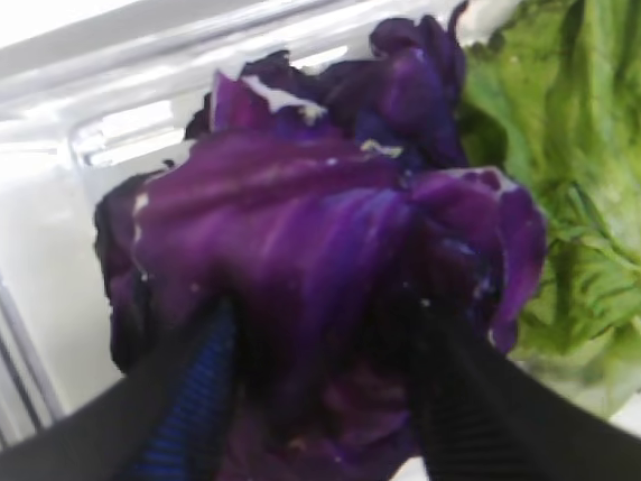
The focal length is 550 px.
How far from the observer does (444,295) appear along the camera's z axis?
0.112 m

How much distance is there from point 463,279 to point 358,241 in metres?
0.023

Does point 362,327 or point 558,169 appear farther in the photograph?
point 558,169

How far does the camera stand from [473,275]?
4.35 inches

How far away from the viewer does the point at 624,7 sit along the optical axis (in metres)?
0.131

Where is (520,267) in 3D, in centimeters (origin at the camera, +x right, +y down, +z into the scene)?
(4.4, 0.6, 12.2)

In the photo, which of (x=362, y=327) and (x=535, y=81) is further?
(x=535, y=81)

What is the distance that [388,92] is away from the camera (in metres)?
0.118

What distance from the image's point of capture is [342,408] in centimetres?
11.7

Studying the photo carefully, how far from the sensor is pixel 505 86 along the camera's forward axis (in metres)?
0.137

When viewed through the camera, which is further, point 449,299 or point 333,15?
point 333,15

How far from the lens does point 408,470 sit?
175mm

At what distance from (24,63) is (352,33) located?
0.080m

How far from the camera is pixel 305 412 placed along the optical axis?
0.117 meters

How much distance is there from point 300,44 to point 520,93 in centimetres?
5.7

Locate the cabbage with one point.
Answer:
[328,258]

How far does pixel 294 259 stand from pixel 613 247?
0.290 ft

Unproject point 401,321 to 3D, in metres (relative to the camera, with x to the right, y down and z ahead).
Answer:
(0.017, 0.016, 0.114)
